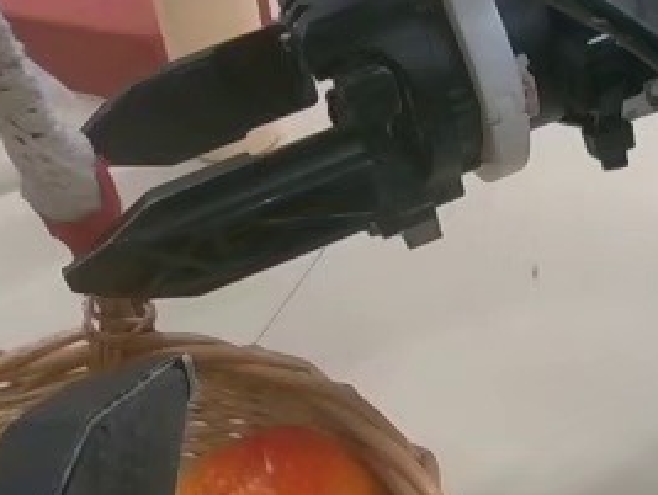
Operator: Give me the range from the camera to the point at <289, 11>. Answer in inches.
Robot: 9.7
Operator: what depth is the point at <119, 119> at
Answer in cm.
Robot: 27.9
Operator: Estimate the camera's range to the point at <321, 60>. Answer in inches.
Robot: 9.1
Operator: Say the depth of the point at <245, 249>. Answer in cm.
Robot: 22.2
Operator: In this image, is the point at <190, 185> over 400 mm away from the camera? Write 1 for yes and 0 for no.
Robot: 0
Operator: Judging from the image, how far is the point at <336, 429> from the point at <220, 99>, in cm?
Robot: 9.7
